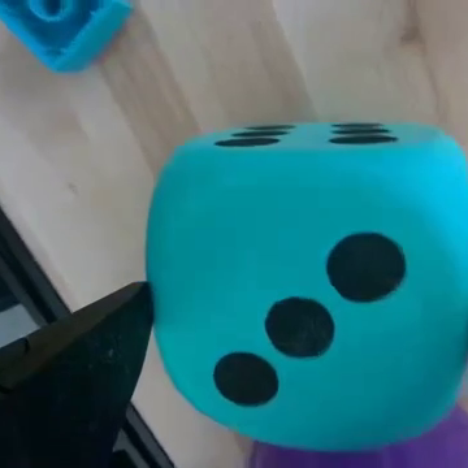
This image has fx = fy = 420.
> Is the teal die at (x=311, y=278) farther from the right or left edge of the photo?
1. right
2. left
2
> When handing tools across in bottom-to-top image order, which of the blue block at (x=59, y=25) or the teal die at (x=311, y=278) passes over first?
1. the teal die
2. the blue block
1
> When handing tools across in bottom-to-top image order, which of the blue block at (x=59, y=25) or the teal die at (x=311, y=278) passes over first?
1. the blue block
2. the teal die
2
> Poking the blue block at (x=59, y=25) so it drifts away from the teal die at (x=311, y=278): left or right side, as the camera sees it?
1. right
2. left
1
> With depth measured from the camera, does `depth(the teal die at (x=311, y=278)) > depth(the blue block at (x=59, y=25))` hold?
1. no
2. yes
1
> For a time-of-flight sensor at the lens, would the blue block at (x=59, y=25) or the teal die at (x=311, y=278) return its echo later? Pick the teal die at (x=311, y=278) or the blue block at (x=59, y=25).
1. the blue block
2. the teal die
1
